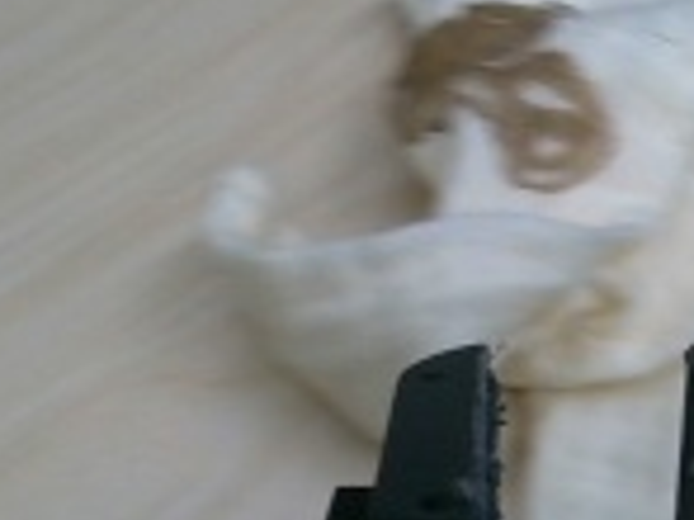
Estimate the true distance between the spot at (578, 139) and the spot at (252, 219). [cm] -> The real-world distance between the spot at (578, 139) and the spot at (252, 219) is approximately 6.7 centimeters.
How far from the camera would you say the spot at (285, 498) is (cm)? -> The spot at (285, 498) sits 18.6 centimeters from the camera.
Estimate how far from the lens the spot at (578, 139) is. [cm] -> The spot at (578, 139) lies at roughly 19.0 centimeters from the camera.
distance from camera to the spot at (252, 219) (cm)? -> The z-distance from the camera to the spot at (252, 219) is 21.3 centimeters.
